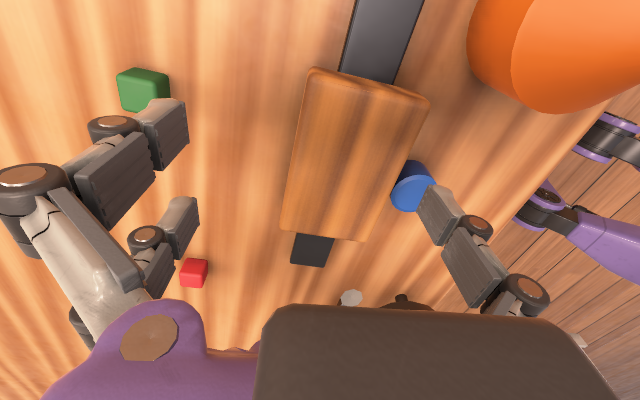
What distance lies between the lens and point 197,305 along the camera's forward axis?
0.451m

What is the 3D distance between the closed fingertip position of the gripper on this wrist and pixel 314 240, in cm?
20.4

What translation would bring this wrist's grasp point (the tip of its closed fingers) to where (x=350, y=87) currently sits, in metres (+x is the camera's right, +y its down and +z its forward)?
(0.026, -0.075, 0.049)

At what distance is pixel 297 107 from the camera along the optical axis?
25.8cm

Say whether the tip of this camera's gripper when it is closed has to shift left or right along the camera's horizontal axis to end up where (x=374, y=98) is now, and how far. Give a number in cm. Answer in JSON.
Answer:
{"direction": "right", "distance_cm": 4.5}

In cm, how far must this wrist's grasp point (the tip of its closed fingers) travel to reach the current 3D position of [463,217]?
7.8

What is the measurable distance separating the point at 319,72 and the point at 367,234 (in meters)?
0.168

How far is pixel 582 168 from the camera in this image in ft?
3.932

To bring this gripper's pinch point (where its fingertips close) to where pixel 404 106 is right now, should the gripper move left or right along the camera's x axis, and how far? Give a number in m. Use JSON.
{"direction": "right", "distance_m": 0.069}

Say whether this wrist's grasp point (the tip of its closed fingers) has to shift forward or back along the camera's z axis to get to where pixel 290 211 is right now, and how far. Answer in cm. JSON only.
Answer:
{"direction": "forward", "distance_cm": 11.8}

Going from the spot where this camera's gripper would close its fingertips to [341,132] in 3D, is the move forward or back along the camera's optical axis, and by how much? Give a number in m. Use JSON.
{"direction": "forward", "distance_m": 0.069}

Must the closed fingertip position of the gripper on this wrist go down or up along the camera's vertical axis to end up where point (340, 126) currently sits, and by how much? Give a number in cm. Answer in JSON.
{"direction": "up", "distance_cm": 5.1}

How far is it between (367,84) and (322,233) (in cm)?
15.2

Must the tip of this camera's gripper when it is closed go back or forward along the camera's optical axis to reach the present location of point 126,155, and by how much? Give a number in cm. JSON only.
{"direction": "back", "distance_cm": 6.9}

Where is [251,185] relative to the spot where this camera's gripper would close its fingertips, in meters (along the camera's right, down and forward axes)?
(-0.074, -0.008, 0.156)

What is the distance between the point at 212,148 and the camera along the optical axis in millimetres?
281

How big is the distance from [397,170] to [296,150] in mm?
92

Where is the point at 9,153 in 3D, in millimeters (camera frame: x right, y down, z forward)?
(-316, -47, 279)

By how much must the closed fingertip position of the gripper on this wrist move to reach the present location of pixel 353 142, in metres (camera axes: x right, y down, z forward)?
(0.032, -0.040, 0.075)

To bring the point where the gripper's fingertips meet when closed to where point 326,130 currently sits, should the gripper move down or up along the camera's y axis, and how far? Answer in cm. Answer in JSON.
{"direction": "up", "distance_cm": 4.8}
